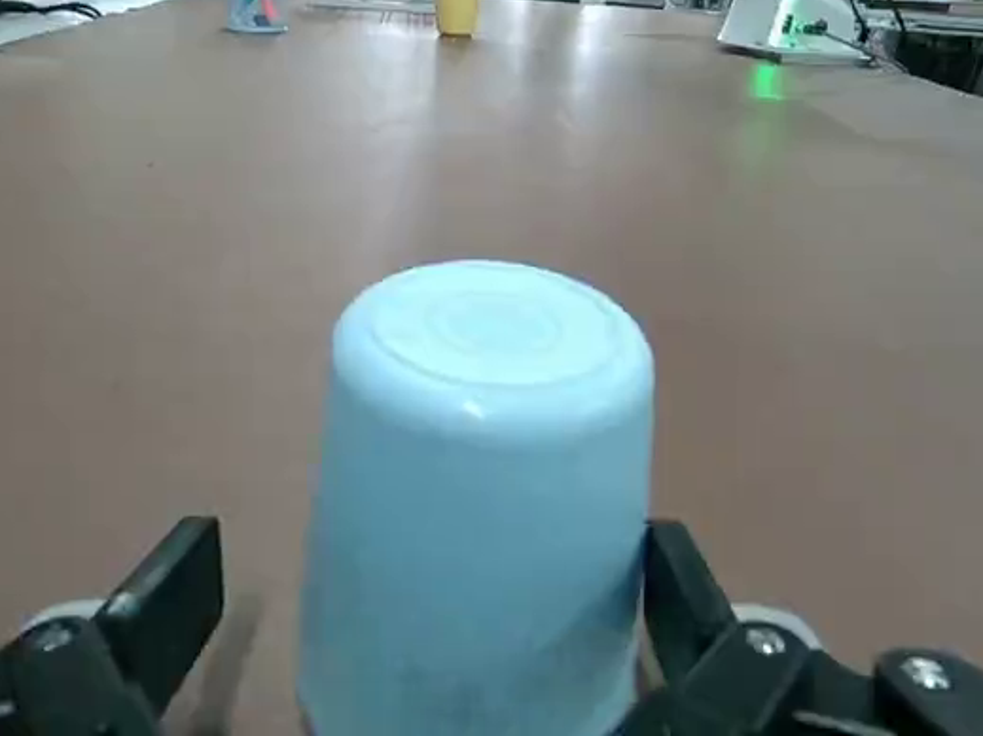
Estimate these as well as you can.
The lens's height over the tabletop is 5.8 inches.
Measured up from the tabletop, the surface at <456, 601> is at 2.0 inches.
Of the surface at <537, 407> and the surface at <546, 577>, the surface at <546, 577> is lower.
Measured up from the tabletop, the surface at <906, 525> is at 0.0 inches.
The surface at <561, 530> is 2.5 inches above the tabletop.
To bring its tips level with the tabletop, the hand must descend 1.2 inches.
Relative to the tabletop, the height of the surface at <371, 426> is 3.0 inches.
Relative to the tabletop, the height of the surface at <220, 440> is 0.0 inches.
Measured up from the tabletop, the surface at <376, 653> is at 1.4 inches.
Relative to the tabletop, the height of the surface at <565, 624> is 1.8 inches.
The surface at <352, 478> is 2.6 inches above the tabletop.
